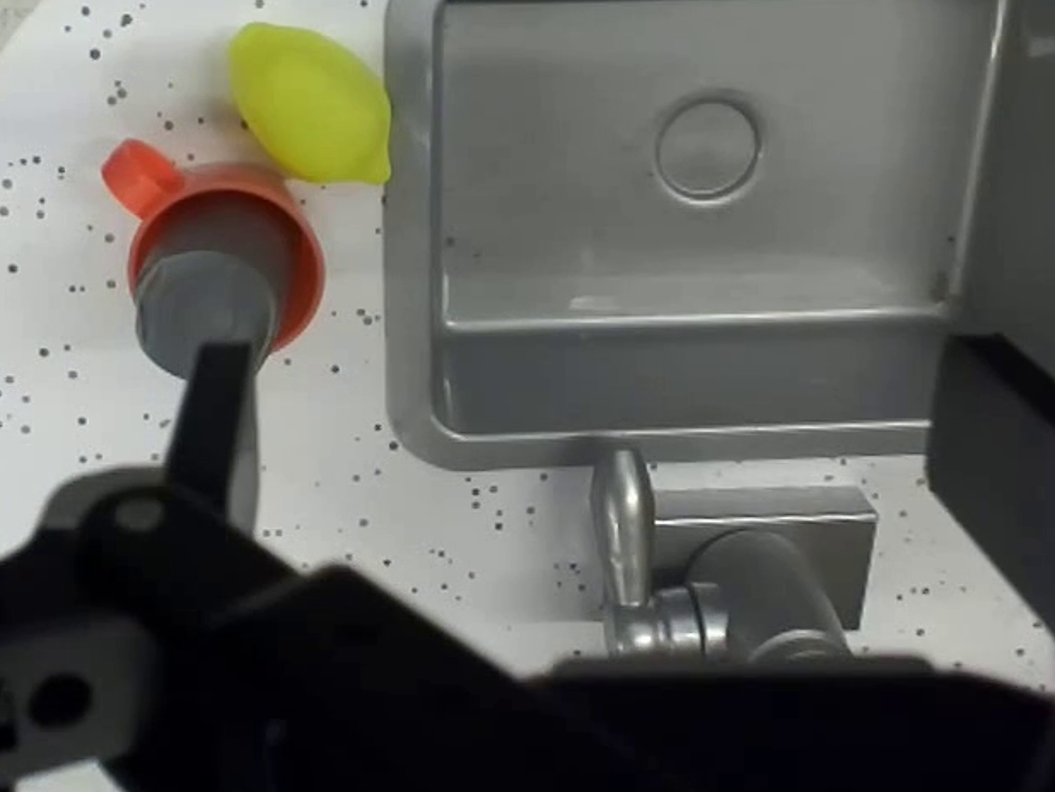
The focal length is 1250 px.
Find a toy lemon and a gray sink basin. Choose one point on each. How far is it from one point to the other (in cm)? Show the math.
Toy lemon: pixel (309, 93), depth ≈ 35.8 cm
Gray sink basin: pixel (779, 149), depth ≈ 47.1 cm
Difference in the image plane ≈ 17.0 cm
Depth difference = 47.1 - 35.8 = 11.3 cm
Total distance = √(difference in the image plane² + depth difference²) = √(17.0² + 11.3²) = 20.4 cm
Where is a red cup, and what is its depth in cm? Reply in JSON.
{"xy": [157, 186], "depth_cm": 36.5}
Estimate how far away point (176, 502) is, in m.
0.116
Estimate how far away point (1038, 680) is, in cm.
47.7
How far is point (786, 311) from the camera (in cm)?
49.3
